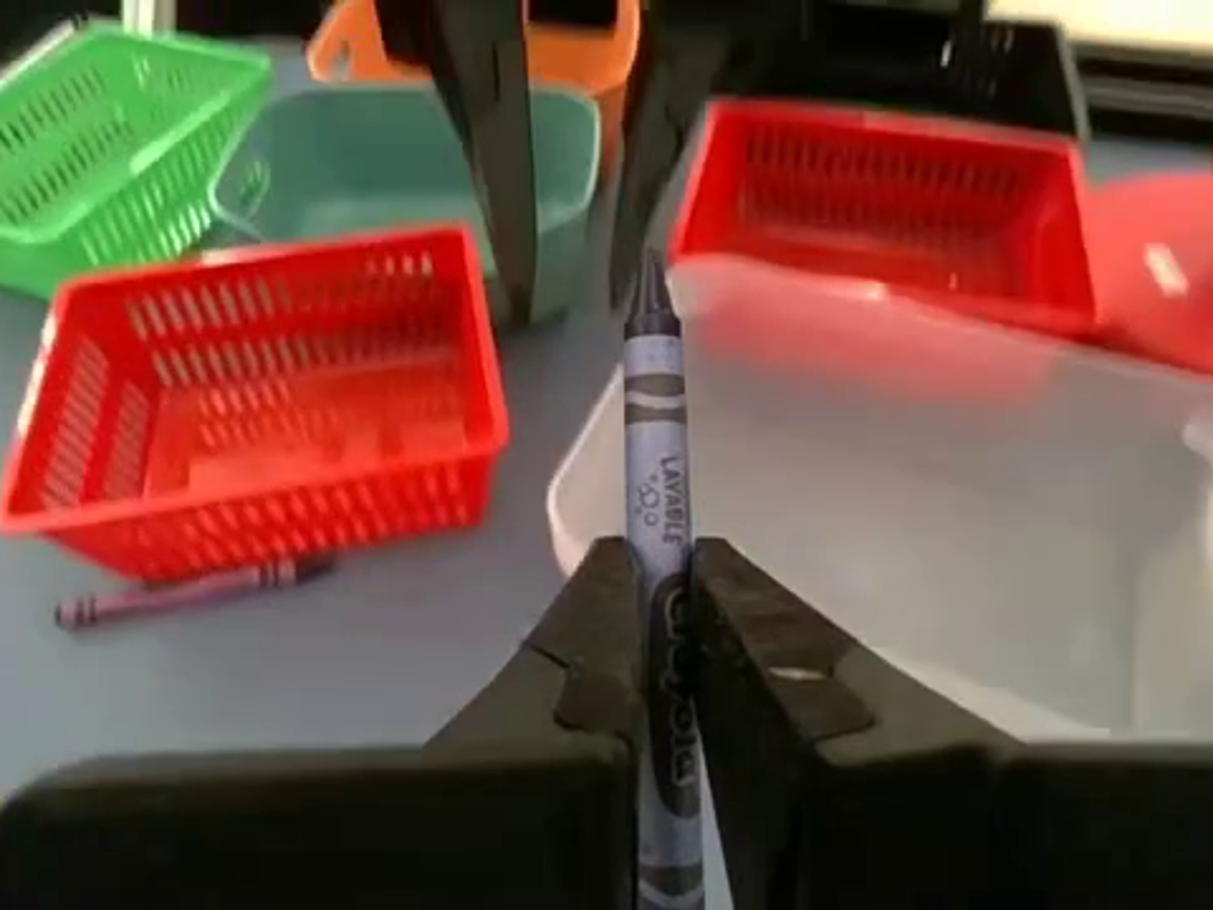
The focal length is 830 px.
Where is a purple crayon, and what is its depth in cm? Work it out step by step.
Location: (87, 610)
Edges: (55, 617), (331, 565)
Size in the image = sqrt((331 - 55)^2 + (617 - 565)^2) = 281 px
Real size ≈ 9.1 cm
Distance from the camera = focal length * real size / size in the image = 830 * 9.1 / 281 = 26.9 cm
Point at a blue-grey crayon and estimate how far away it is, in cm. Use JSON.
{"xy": [653, 345], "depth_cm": 10.9}
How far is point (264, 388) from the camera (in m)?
0.337
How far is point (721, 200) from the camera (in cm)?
37.0
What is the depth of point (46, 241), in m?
0.315
